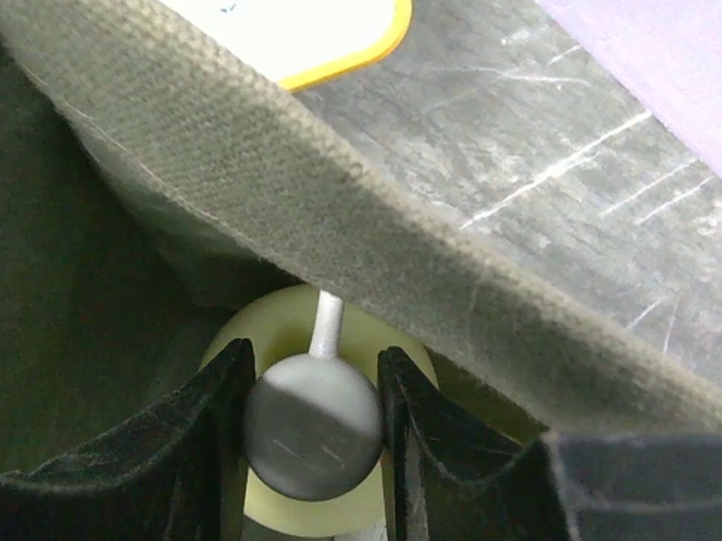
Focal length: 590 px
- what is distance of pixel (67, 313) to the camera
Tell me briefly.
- 138 mm, roughly.
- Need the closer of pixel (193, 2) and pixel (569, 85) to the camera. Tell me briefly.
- Should be pixel (193, 2).
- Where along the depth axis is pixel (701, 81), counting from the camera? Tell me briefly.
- The depth is 382 mm.
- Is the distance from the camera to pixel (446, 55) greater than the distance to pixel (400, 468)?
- yes
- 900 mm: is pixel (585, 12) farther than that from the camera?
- no
